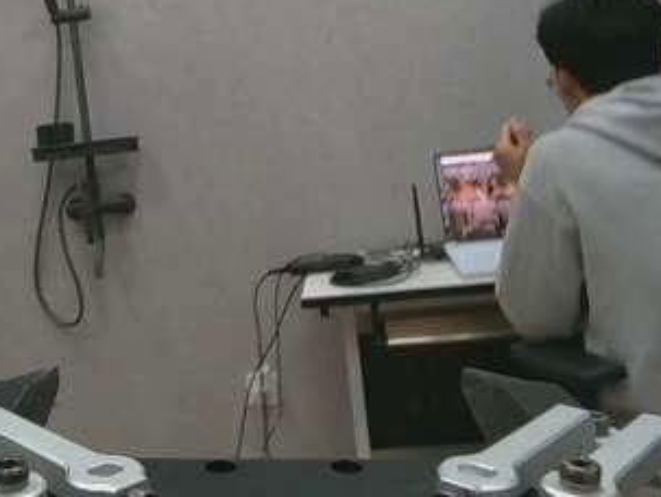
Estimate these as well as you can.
Seen from the camera, which is farther off, the spot at [459, 79] or the spot at [644, 81]?

spot at [459, 79]

Seen from the camera, which is farther off, the spot at [140, 140] or the spot at [642, 277]?

spot at [140, 140]

Seen from the camera, which is farther off, the spot at [347, 423] or the spot at [607, 214]?

spot at [347, 423]

If you measured straight from the spot at [140, 140] to the spot at [642, 277] with a ruler, what would you get? (Unit: feet) Leave out the unit.

4.3

Estimate how far from the lens the spot at [387, 328] is. (Unit: feet) Leave out the unit.

5.4

What is the direct line distance between the spot at [347, 423] and the spot at [459, 79]? (Unit: feet) Leave out the unit.

3.1

